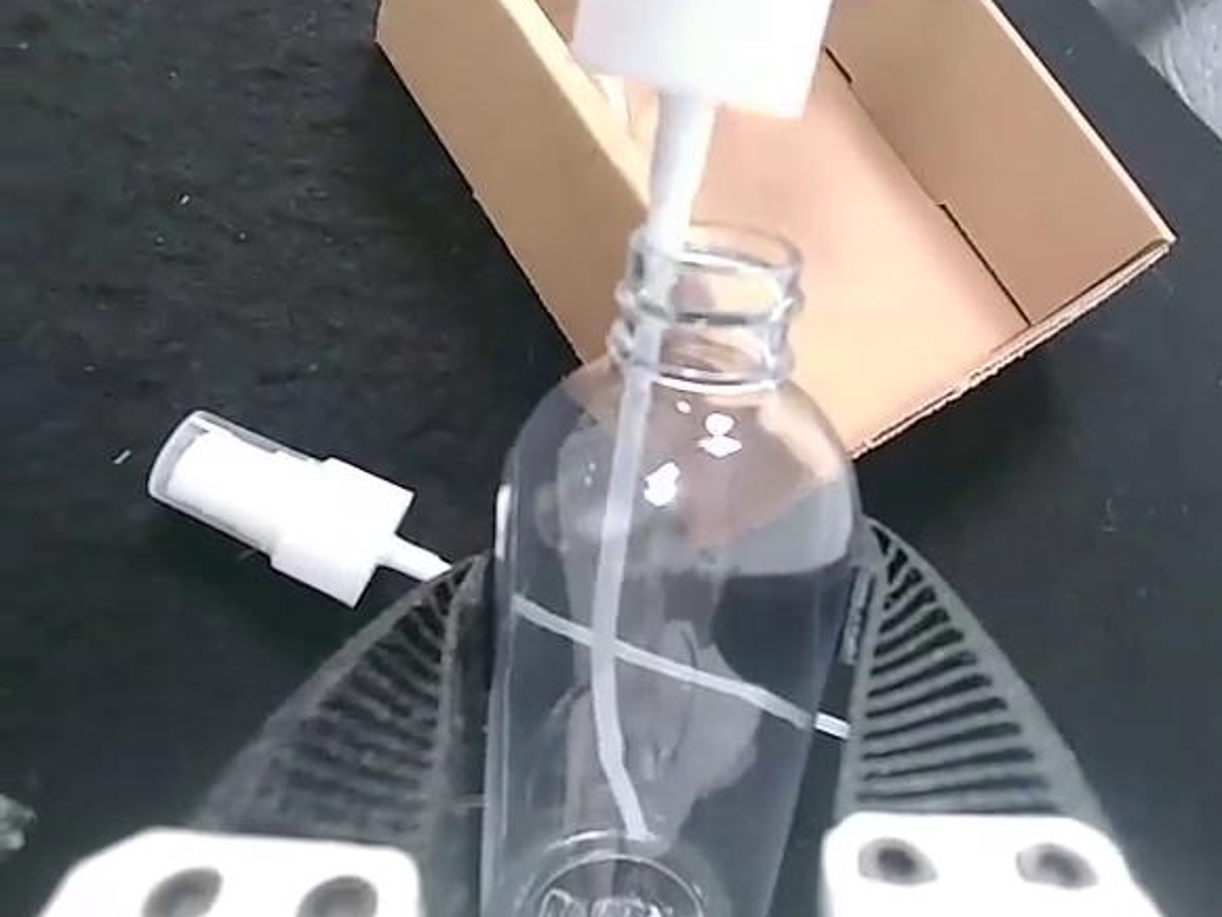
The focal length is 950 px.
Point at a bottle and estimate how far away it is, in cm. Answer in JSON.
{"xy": [643, 791], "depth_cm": 10.9}
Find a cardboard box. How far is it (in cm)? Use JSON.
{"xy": [957, 211], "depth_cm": 29.2}
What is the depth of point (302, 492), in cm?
16.8
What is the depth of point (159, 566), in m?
0.168
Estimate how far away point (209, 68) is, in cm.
20.9
